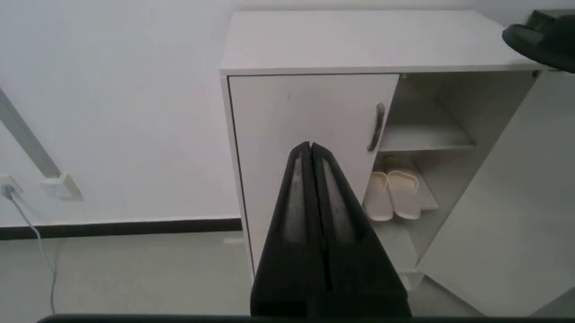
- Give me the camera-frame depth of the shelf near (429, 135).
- Around 70.2 cm
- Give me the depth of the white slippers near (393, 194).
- Around 84.1 cm
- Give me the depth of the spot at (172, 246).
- Around 114.3 cm
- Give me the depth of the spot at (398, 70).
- Around 44.2 cm
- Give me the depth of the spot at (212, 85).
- Around 76.5 cm
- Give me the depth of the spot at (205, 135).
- Around 87.2 cm
